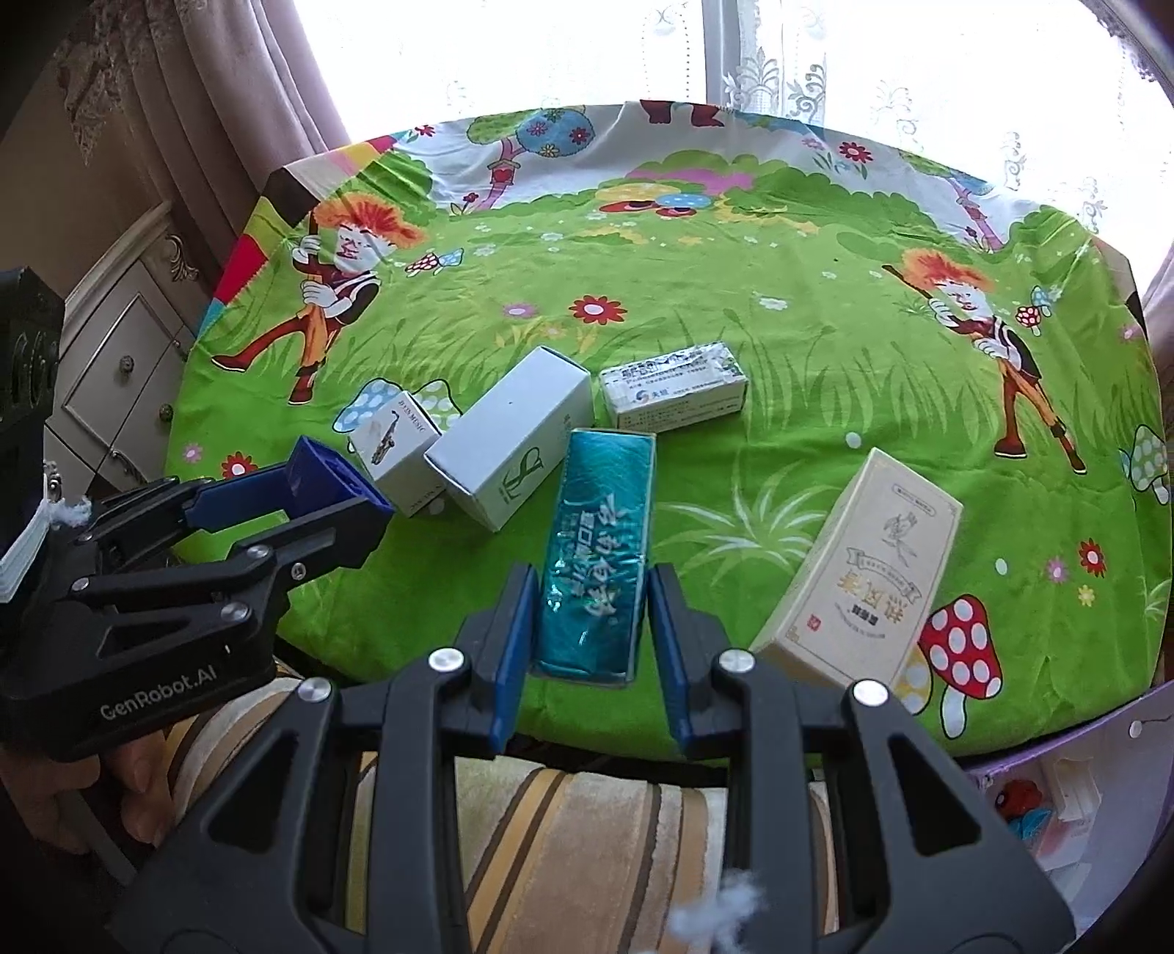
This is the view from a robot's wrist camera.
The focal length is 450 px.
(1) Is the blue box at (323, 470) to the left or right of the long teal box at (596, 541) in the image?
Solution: left
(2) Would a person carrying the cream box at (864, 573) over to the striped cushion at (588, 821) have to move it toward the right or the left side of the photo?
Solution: left
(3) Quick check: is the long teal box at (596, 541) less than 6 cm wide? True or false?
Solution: True.
